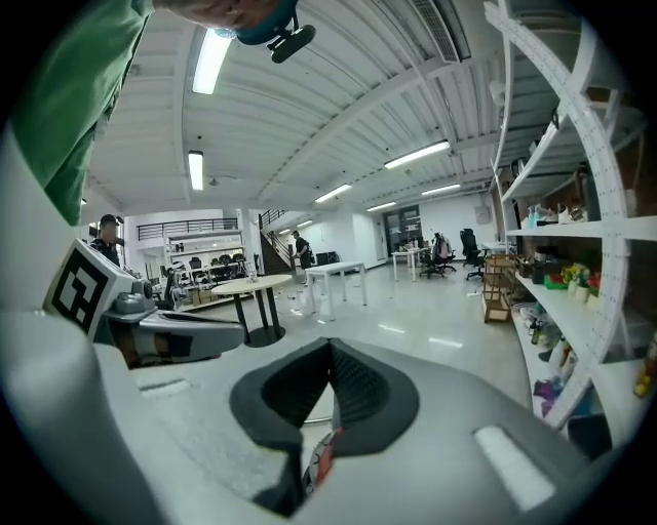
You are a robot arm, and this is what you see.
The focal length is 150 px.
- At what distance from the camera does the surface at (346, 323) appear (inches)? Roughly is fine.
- 79 in
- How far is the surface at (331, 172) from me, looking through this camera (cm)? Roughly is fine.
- 328 cm
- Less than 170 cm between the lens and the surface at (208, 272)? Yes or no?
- no
